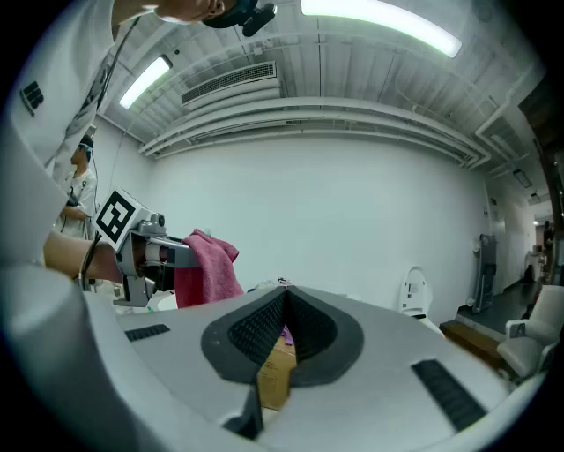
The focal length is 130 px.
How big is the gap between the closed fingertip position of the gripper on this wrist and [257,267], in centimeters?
145.9

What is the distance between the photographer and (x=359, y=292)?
3.893 feet

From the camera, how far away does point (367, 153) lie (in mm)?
1386

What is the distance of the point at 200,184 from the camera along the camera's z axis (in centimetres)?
183.8

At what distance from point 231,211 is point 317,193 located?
108.7cm

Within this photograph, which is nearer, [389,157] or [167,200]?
[389,157]

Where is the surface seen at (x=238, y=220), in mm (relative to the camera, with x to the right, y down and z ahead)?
(-567, -15, 1595)

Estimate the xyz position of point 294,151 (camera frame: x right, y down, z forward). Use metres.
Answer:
(0.137, -0.896, 1.579)

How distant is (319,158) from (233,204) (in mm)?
1228

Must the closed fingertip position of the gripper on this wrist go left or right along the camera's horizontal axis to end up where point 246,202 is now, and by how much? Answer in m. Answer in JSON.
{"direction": "left", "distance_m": 0.464}

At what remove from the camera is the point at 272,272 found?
4.633ft

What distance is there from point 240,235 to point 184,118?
1.921 meters

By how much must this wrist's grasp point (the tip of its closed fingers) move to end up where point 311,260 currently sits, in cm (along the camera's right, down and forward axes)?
(29.6, 36.2, 124.0)

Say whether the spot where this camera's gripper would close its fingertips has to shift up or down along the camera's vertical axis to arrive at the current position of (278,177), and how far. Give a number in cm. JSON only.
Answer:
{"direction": "up", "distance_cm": 58.4}

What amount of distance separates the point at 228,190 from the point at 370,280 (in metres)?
2.027

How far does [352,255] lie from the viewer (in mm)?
1267

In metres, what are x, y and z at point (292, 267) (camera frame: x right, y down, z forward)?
(0.087, 0.490, 1.378)

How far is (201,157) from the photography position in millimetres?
1942

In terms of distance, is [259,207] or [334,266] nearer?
[334,266]

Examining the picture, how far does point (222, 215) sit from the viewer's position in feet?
5.432

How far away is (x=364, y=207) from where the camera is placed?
131.3cm

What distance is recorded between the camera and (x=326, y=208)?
1.396m

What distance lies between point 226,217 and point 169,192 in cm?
152.4

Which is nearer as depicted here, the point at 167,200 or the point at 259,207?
the point at 259,207

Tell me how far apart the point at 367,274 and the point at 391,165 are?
1.336m
